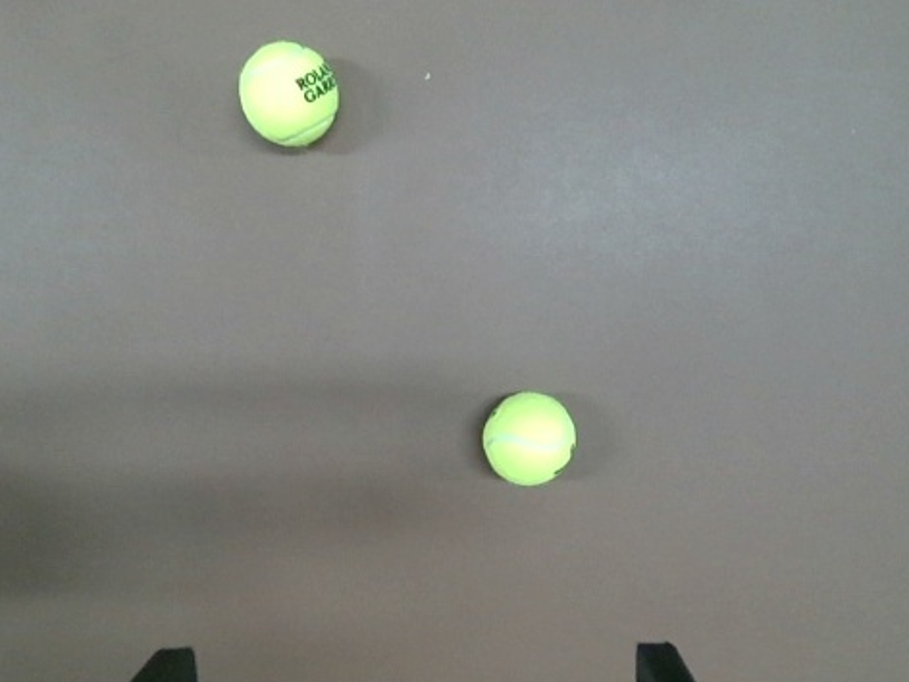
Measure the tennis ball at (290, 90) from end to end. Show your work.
Physical size ~ 6.6 cm
Edges: (254, 127), (322, 59)
Size in pixels = sqrt((322 - 254)**2 + (127 - 59)**2) = 96 px
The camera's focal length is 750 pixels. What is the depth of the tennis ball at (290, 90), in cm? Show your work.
Depth = focal length * physical size / size in pixels = 750 * 6.6 / 96 = 51.6 cm
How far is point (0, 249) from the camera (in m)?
0.580
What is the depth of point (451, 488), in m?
0.597
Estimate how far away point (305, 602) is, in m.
0.616
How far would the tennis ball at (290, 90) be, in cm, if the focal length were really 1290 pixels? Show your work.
Depth = focal length * physical size / size in pixels = 1290 * 6.6 / 96 = 88.7 cm
